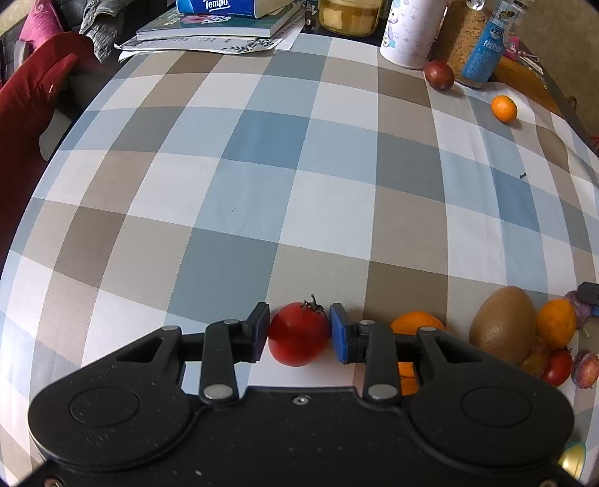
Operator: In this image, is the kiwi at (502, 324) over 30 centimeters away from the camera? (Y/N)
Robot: N.
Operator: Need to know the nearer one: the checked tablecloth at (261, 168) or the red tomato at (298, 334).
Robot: The nearer to the camera, of the checked tablecloth at (261, 168) and the red tomato at (298, 334), is the red tomato.
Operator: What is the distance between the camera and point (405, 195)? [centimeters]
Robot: The camera is separated from point (405, 195) by 21.7 centimeters.
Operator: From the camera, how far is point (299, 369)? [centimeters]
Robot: The camera is separated from point (299, 369) by 16.3 centimeters.
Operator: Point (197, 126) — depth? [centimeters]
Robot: In this image, the depth of point (197, 126) is roughly 23.5 centimeters.
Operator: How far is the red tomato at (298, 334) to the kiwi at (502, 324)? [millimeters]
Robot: A string stretched from the red tomato at (298, 334) to the kiwi at (502, 324) would measure 129 millimeters.
